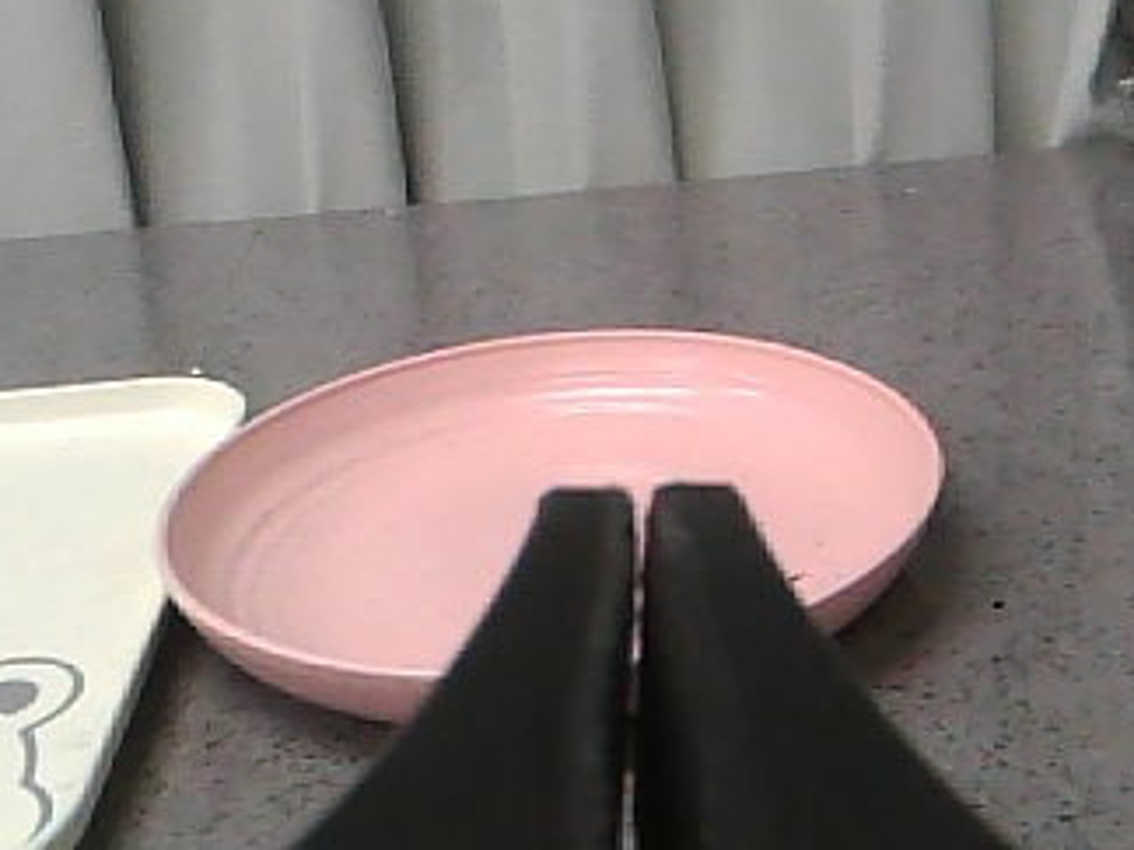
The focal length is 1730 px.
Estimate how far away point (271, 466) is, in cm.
48.3
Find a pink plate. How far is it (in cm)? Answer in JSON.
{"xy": [344, 540], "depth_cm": 45.8}
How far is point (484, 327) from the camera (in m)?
0.643
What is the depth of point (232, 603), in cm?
41.9
